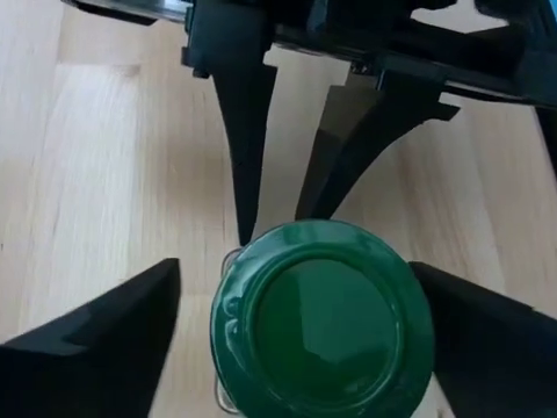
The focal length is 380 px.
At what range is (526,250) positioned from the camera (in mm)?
208

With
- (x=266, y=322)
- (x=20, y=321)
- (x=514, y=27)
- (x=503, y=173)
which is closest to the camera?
(x=266, y=322)

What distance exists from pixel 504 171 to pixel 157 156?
193 millimetres

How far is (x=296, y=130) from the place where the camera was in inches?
8.28

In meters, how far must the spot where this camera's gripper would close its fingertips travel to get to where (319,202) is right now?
0.045

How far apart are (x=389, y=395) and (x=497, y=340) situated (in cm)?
2.3

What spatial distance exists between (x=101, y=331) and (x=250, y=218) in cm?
8.9

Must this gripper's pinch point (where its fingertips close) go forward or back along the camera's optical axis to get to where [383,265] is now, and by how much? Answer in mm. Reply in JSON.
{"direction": "back", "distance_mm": 32}

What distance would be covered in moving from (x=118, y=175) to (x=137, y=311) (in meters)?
0.132

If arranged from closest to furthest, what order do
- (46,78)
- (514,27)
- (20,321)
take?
1. (514,27)
2. (20,321)
3. (46,78)

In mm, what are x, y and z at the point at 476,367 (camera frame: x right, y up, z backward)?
(40, -32, -79)

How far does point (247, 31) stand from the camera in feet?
0.364

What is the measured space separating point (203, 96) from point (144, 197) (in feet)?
0.219

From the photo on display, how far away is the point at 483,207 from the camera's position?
21.2 cm

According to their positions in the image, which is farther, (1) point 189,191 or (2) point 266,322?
(1) point 189,191

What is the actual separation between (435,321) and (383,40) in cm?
8.6

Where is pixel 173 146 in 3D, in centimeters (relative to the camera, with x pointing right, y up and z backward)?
(-5.6, 3.3, -19.7)

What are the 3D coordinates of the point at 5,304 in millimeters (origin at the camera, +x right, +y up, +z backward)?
(-125, -44, -161)

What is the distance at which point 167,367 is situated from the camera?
0.164 metres

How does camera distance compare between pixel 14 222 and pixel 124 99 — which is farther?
pixel 124 99

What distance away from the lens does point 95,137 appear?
0.192 m

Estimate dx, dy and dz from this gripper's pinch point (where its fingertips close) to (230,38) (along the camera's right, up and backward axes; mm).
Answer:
(-16, 70, -1)

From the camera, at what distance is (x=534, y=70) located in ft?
0.408

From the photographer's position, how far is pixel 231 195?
193 mm

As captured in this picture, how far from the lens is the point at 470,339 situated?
0.080 meters

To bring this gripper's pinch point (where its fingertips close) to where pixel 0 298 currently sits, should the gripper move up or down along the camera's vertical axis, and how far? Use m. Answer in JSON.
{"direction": "down", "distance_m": 0.021}

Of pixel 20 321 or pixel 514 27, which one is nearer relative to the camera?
pixel 514 27
